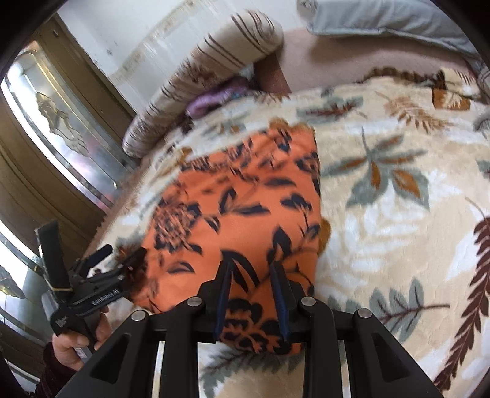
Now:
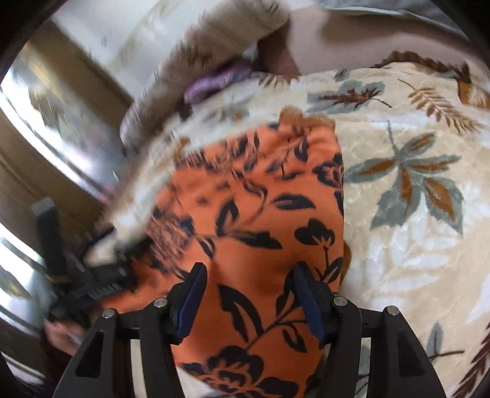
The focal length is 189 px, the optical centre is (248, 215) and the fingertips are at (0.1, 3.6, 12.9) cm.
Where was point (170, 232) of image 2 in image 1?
[178, 215]
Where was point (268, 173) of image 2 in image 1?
[260, 168]
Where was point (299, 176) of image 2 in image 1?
[284, 167]
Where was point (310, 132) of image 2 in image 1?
[293, 133]
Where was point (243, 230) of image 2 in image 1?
[240, 206]
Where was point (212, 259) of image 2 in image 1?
[217, 231]
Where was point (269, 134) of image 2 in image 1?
[260, 137]
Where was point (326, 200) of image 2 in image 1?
[305, 182]
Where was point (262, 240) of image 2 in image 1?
[256, 211]
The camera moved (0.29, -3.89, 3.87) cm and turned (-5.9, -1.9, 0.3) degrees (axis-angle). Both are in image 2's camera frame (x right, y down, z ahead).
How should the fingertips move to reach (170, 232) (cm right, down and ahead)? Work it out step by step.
Same point in image 1: (178, 215)
Lens distortion: small
With the camera's turn undone = (178, 215) rotated by (5.9, 1.9, -0.3) degrees = (185, 196)
Parallax in y = 196 - 232 = -36 px
Pixels from centre = 196 - 215 = -19 px
Depth = (focal length · move down - pixels from centre · move ahead) / parallax = (189 · (-3.89) - (-19) · 3.87) / (-36) = (-735.21 - (-73.53)) / (-36) = -661.68 / (-36) = 18.4 cm
Right of the camera ≈ -8.1 cm
Down from the camera ≈ 1.7 cm
From the fingertips = (right, down, depth) - fingertips = (-8.1, 1.7, 18.4) - (0.1, 3.6, 12.9) = (-8.2, -1.9, 5.5) cm
Between the fingers? no
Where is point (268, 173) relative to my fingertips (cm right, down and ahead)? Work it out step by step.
Same point in image 1: (260, 168)
Lens distortion: small
With the camera's turn undone = (260, 168) rotated by (5.9, 1.9, -0.3) degrees = (266, 146)
Parallax in y = 146 - 173 = -27 px
Pixels from centre = 146 - 215 = -69 px
Depth = (focal length · move down - pixels from centre · move ahead) / parallax = (189 · (-3.89) - (-69) · 3.87) / (-27) = (-735.21 - (-267.03)) / (-27) = -468.18 / (-27) = 17.3 cm
Right of the camera ≈ 1.8 cm
Down from the camera ≈ -4.0 cm
From the fingertips = (right, down, depth) - fingertips = (1.8, -4.0, 17.3) - (0.1, 3.6, 12.9) = (1.7, -7.6, 4.4) cm
Between the fingers? no
